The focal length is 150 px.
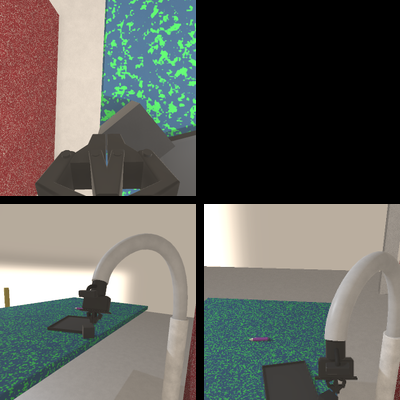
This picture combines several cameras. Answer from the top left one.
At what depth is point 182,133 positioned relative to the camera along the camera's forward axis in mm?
152

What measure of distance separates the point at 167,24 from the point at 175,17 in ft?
0.03

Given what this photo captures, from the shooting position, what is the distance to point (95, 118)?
3.245 ft

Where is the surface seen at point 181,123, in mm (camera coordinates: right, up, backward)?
(85, -26, -152)

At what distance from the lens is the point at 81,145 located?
1.00 metres

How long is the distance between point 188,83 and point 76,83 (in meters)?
0.87

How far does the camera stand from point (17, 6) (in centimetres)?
56.4

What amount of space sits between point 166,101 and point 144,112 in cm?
5.3

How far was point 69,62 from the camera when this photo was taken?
3.244 feet

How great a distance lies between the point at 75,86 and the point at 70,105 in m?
0.13

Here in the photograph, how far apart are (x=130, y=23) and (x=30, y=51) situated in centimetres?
62.0

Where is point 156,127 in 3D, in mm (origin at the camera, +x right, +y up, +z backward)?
(44, -22, -112)

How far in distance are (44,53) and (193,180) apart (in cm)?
81.0

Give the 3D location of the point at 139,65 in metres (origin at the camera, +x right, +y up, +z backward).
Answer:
(0.042, 0.033, -0.153)

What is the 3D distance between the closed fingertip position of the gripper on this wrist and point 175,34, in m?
0.13

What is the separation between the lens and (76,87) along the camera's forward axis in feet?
3.25

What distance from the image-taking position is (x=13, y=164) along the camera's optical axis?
586mm

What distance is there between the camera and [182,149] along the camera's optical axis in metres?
0.15

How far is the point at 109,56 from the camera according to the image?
155 millimetres
